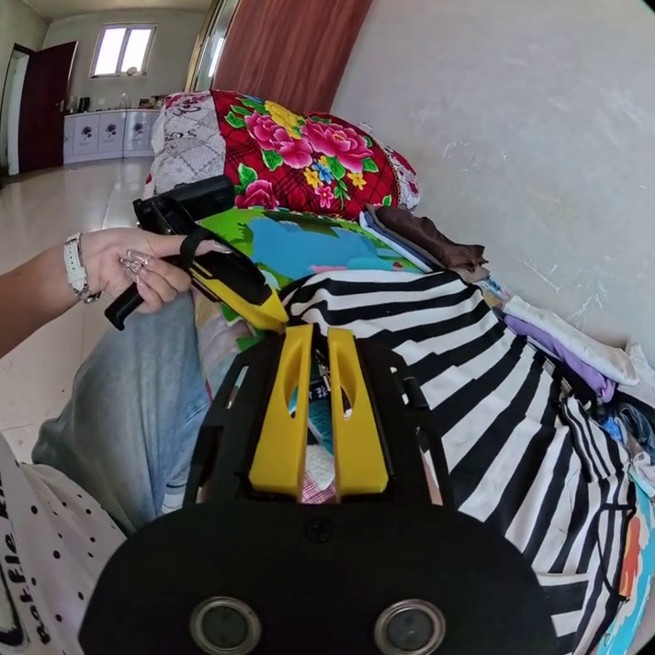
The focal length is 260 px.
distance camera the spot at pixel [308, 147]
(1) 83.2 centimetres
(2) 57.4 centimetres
(1)
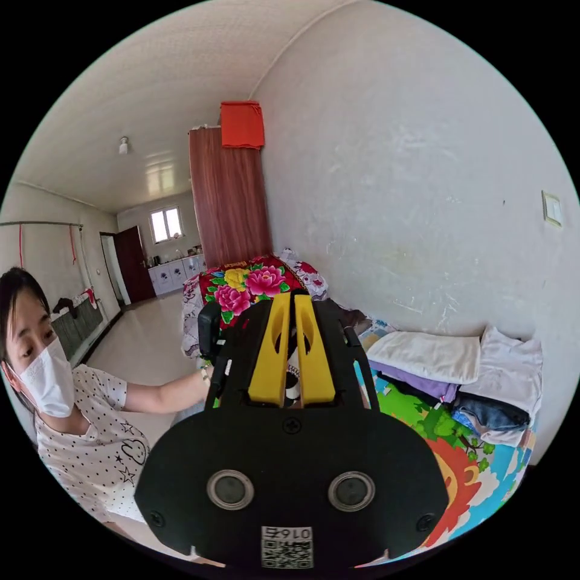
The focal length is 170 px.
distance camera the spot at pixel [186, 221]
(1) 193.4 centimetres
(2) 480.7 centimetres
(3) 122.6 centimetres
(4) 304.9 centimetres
(2)
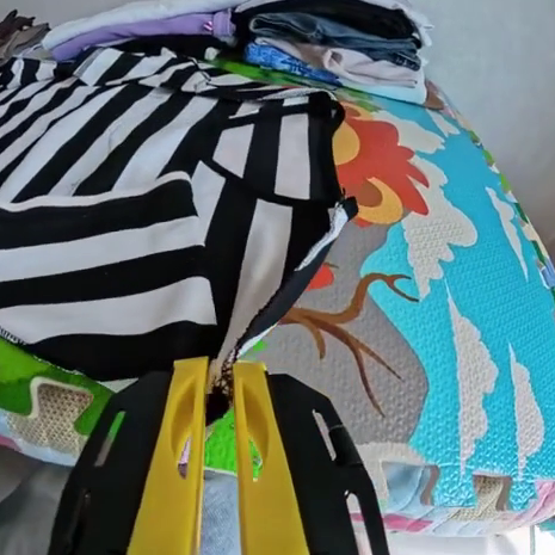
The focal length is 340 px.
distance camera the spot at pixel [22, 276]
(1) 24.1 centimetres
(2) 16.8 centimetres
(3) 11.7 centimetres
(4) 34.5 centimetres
(1)
